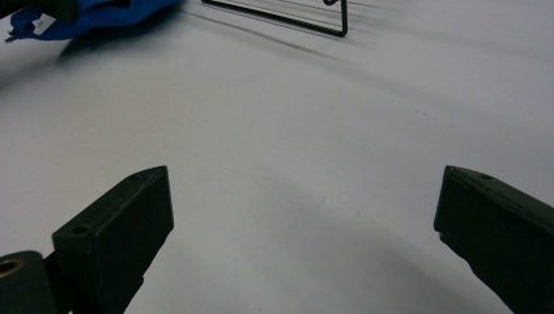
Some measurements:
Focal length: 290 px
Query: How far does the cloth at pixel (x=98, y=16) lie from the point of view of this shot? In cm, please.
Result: Approximately 28.6 centimetres.
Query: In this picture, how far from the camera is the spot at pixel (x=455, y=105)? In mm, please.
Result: 165 millimetres, roughly.
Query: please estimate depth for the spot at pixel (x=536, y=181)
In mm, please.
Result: Estimated at 130 millimetres.
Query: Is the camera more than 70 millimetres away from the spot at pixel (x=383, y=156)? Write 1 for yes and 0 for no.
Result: 1
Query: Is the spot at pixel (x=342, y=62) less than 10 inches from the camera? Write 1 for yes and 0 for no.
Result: 1
